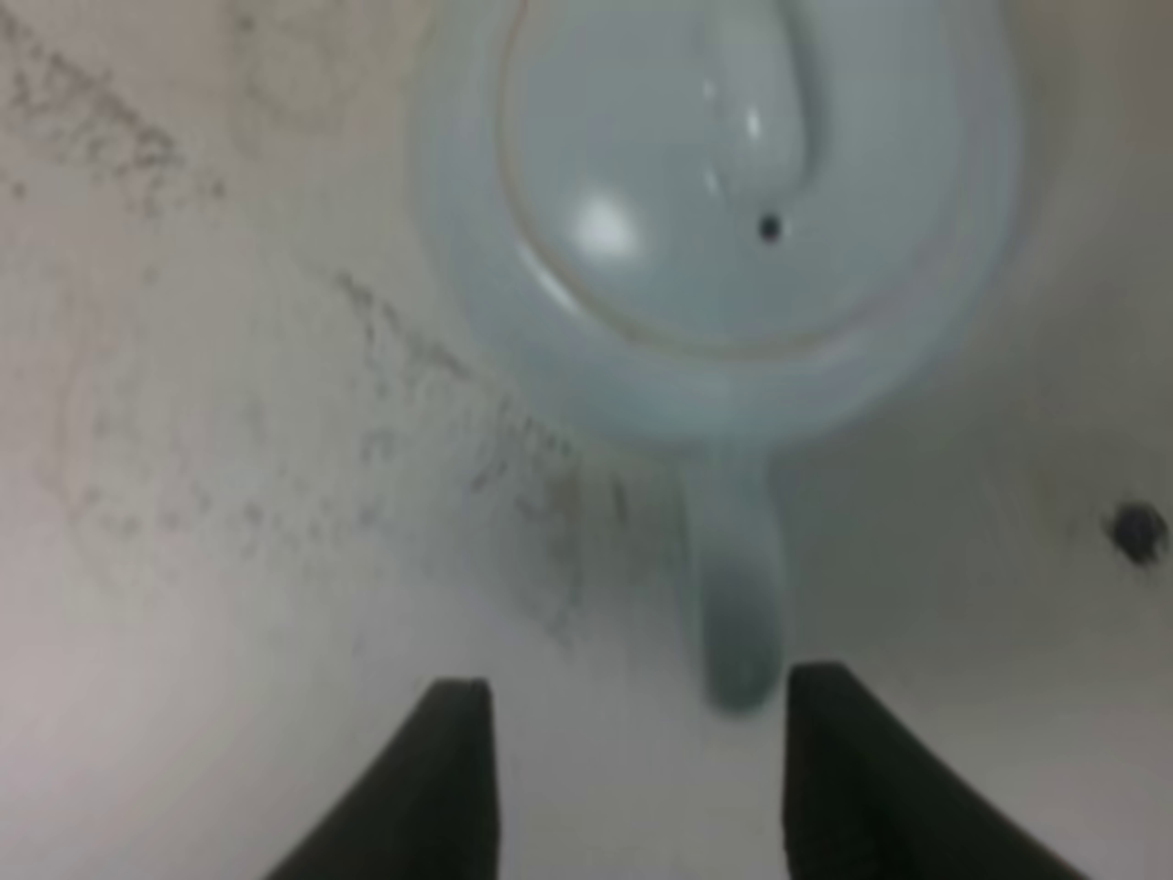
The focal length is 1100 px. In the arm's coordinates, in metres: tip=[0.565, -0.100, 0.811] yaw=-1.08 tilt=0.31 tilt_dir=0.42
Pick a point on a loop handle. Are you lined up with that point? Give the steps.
Loop handle: pixel (734, 615)
Going straight down, the gripper lands at: (602, 594)
Error right in the image ≈ 0.023 m
Error up in the image ≈ -0.003 m
Image right, in the arm's axes = (cos(yaw), sin(yaw)) = (cos(-1.08), sin(-1.08)) = (0.471, -0.882)
Image up, in the arm's axes = (-sin(yaw), cos(yaw)) = (0.882, 0.471)
Move = error right · image right + error up · image up = 0.023 · (0.471, -0.882) + (-0.003) · (0.882, 0.471) = (0.008, -0.022) m
New position = tip + move = (0.565, -0.100) + (0.008, -0.022) = (0.573, -0.122) m
Distance to move = √(0.008² + (-0.022)²) = 0.023 m
Lined up (within 0.02 m)? 0.023 ≥ 0.02, so no
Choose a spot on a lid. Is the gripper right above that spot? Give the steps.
Lid: pixel (723, 164)
Going straight down, the gripper lands at: (602, 594)
Error right in the image ≈ 0.020 m
Error up in the image ≈ 0.072 m
Image right, in the arm's axes = (cos(yaw), sin(yaw)) = (cos(-1.08), sin(-1.08)) = (0.471, -0.882)
Image up, in the arm's axes = (-sin(yaw), cos(yaw)) = (0.882, 0.471)
Move = error right · image right + error up · image up = 0.020 · (0.471, -0.882) + 0.072 · (0.882, 0.471) = (0.073, 0.016) m
New position = tip + move = (0.565, -0.100) + (0.073, 0.016) = (0.638, -0.084) m
Distance to move = √(0.073² + 0.016²) = 0.075 m
Lined up (within 0.02 m)? 0.075 ≥ 0.02, so no
